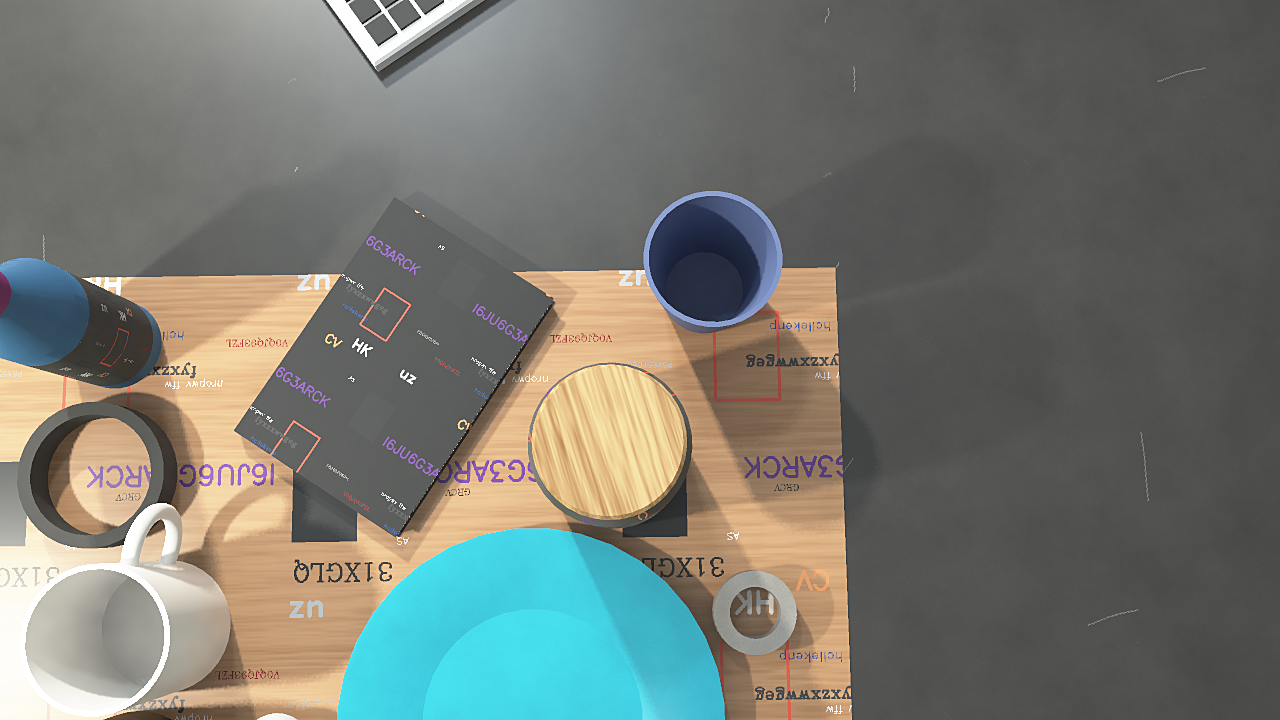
Operator: What's the camera depth reading for the mug at (x=120, y=627)? Round it.
Robot: Approx. 0.80 m.
Operator: What's the camera depth reading for the cup at (x=712, y=260)? Round it.
Robot: Approx. 0.83 m.
Operator: What's the camera depth reading for the jar at (x=610, y=445)? Round it.
Robot: Approx. 0.66 m.
